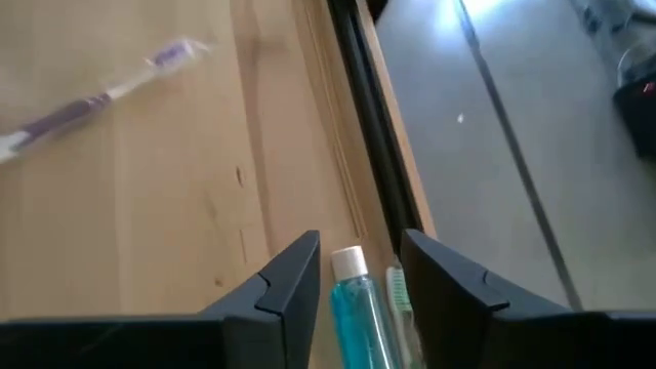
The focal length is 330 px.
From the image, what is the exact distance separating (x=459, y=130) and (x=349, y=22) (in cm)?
125.3

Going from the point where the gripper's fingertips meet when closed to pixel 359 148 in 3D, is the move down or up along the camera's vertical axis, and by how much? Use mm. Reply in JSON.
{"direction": "up", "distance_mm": 49}

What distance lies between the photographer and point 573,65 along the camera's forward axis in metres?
2.02

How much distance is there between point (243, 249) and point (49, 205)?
4.36 inches

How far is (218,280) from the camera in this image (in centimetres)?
20.4

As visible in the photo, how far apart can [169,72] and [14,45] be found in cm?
8.8

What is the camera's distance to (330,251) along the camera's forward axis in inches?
9.20

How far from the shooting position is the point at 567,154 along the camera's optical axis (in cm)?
173.0

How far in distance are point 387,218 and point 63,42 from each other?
0.25 meters

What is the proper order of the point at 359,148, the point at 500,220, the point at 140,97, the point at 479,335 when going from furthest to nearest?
the point at 500,220
the point at 359,148
the point at 140,97
the point at 479,335

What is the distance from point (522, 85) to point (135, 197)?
6.582 feet

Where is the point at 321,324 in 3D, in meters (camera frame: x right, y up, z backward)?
(-0.009, -0.090, -0.216)

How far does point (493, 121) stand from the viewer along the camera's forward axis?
5.142ft

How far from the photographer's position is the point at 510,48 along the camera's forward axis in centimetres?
183.8

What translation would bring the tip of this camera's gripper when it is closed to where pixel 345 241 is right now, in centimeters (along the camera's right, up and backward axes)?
(-0.2, -2.2, -13.1)

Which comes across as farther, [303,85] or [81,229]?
[303,85]

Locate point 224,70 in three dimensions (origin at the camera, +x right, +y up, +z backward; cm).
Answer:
(-8.3, 8.8, -25.2)

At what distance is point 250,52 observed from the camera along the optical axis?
26.5cm

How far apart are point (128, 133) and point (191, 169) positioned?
0.04 meters

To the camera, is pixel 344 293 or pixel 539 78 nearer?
pixel 344 293

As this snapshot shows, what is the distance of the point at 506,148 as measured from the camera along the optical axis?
5.102ft

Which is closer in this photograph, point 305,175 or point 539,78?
point 305,175

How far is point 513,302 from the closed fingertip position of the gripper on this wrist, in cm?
5.3

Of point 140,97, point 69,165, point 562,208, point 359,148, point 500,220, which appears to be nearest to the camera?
point 69,165

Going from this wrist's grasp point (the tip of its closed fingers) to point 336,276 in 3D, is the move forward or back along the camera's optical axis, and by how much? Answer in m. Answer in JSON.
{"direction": "forward", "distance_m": 0.118}

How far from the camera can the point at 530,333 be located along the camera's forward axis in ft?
0.16

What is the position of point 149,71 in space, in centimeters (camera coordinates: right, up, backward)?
(-13.0, 8.0, -23.2)
